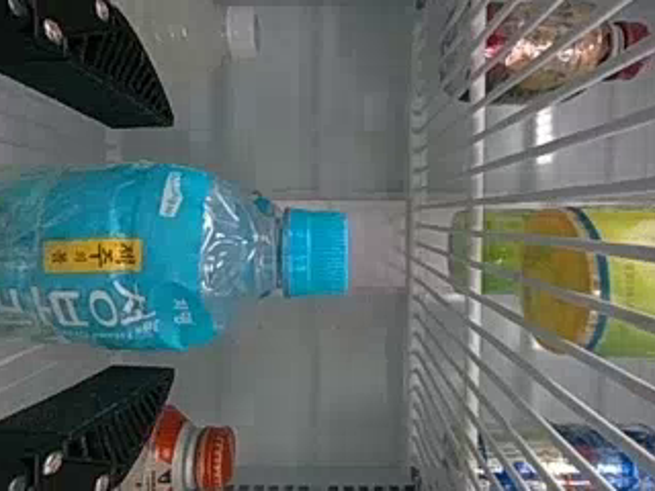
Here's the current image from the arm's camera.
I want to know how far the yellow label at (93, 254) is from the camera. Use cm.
About 13.2 centimeters
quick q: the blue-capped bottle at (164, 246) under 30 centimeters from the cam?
Yes
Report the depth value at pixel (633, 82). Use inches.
About 16.7 inches
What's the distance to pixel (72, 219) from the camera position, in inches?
About 5.3 inches
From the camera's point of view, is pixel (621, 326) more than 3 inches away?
Yes
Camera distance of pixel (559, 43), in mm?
About 147 millimeters
